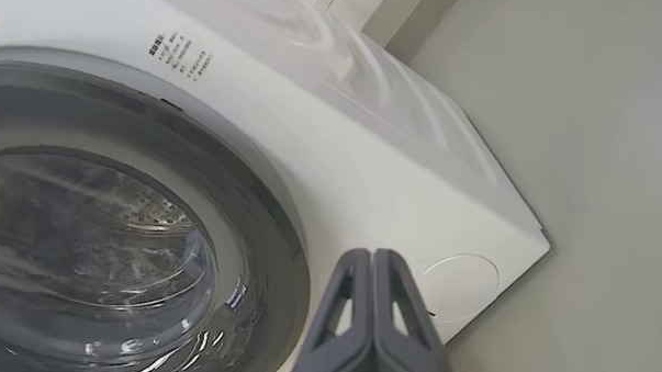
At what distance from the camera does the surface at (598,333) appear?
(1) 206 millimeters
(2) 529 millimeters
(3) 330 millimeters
2
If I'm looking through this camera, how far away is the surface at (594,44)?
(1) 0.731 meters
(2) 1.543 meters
1
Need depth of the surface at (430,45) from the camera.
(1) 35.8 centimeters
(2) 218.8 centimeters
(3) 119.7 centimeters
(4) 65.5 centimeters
3
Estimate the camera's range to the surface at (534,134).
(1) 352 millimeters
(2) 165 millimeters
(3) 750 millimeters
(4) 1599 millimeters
3
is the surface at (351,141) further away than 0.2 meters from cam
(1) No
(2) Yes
2
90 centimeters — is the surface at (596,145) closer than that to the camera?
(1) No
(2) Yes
2
